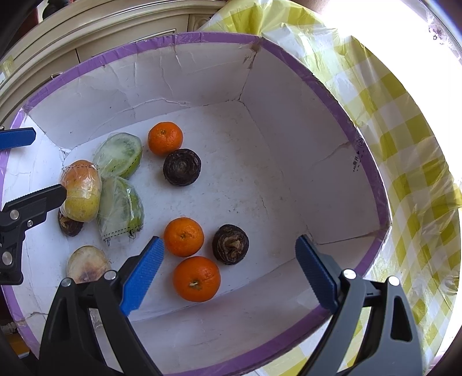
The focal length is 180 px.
Operator: If the camera image were flipped horizontally, on which side of the plastic-wrapped orange-yellow fruit at 80,179 would the dark wrinkled fruit at 230,244 appear, left or right? Answer in JSON.
Robot: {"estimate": "left"}
Operator: Working leftmost-first in the camera view, which should be grasped before the other, the dark wrinkled fruit at 230,244 or the plastic-wrapped orange-yellow fruit at 80,179? Answer in JSON.
Robot: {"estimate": "the plastic-wrapped orange-yellow fruit"}
